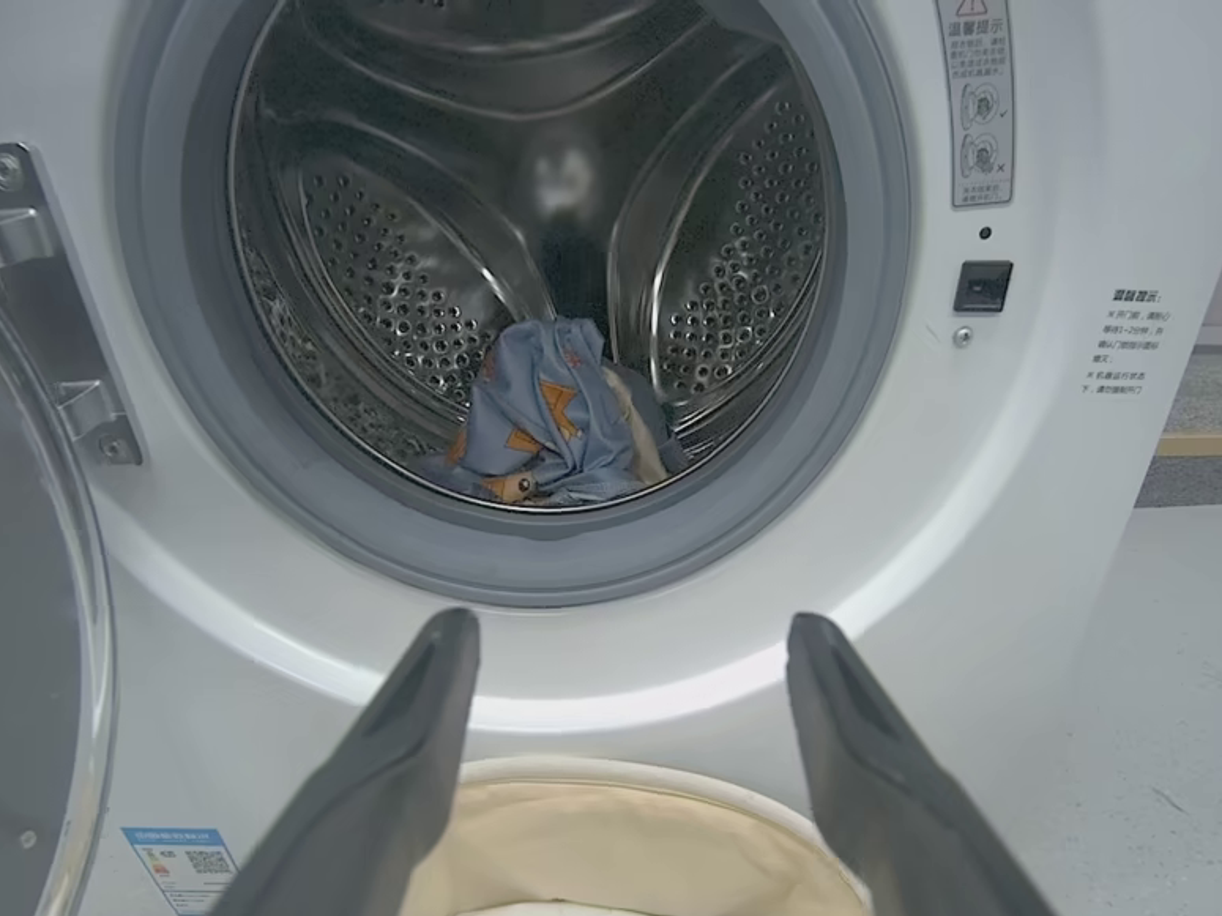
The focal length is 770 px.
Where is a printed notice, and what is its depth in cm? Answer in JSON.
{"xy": [1136, 317], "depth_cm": 31.5}
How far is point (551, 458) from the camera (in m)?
0.491
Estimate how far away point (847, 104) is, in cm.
28.0
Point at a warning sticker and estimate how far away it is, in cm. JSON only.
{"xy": [182, 853], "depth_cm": 49.6}
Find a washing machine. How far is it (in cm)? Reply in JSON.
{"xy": [112, 254], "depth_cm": 30.3}
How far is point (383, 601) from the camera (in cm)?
41.1
